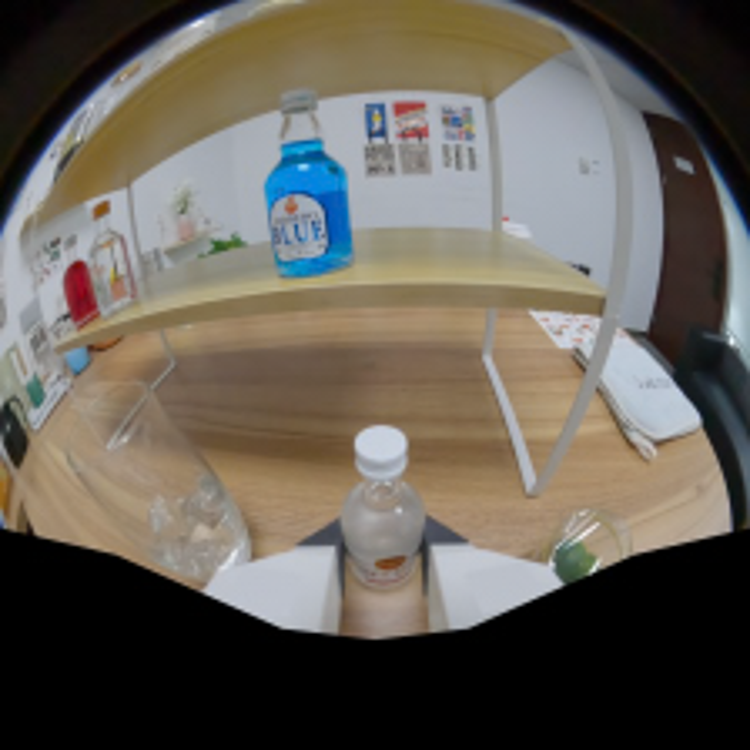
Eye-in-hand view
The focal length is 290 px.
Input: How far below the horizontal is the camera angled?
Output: 35°
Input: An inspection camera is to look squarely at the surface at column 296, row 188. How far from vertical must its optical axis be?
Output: 80°
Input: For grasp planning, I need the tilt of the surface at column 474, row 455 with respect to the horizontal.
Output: 0°
